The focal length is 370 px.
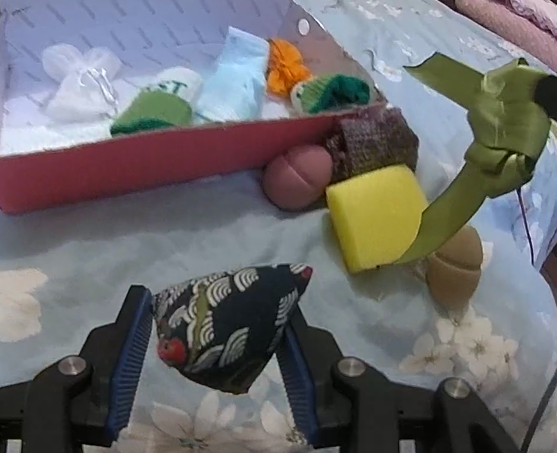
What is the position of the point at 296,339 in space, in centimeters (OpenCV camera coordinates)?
(0.5, 3.0, 9.4)

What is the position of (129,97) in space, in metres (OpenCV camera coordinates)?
(-0.109, -0.097, 0.243)

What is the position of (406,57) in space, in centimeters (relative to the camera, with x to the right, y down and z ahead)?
(20.4, -24.6, 48.3)

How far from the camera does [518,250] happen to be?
0.305 metres

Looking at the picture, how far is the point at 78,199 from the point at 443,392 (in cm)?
19.8

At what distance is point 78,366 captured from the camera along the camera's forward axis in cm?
6.9

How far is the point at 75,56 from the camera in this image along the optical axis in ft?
0.680

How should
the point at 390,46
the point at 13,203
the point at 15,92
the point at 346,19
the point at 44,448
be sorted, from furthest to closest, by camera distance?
the point at 346,19, the point at 390,46, the point at 15,92, the point at 13,203, the point at 44,448

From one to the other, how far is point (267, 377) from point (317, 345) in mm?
92

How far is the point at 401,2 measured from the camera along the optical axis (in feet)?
3.086

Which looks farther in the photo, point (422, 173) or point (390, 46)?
point (390, 46)

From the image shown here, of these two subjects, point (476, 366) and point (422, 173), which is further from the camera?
point (422, 173)

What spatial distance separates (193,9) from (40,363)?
0.304 m

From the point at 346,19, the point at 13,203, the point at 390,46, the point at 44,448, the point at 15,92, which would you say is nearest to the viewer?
the point at 44,448

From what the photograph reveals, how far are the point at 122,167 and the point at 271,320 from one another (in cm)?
13.1

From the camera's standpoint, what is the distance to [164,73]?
20.5 cm

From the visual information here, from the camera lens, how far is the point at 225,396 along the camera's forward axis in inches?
6.25

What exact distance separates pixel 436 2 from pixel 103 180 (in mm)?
1312

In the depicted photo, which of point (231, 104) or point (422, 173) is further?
point (422, 173)

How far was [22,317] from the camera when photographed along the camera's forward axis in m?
0.139

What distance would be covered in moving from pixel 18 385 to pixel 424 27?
0.987 m

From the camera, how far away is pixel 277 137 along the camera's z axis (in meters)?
0.222

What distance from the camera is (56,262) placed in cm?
16.2
